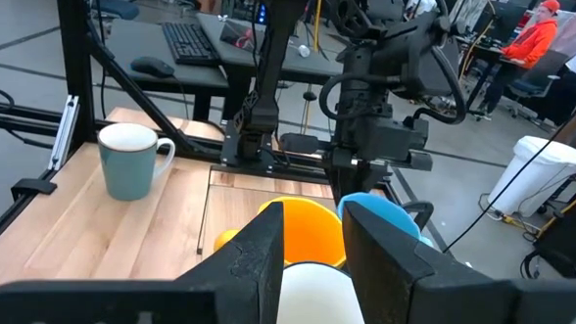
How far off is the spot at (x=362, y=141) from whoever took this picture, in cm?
The depth is 34.8 centimeters.

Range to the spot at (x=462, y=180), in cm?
295.4 centimeters or so.

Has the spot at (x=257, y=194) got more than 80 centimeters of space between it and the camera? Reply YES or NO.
NO

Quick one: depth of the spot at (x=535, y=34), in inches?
Roughly 142.8 inches.

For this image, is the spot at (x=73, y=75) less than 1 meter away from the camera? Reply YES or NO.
YES

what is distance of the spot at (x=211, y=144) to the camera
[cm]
I'd estimate 78.2 centimeters.

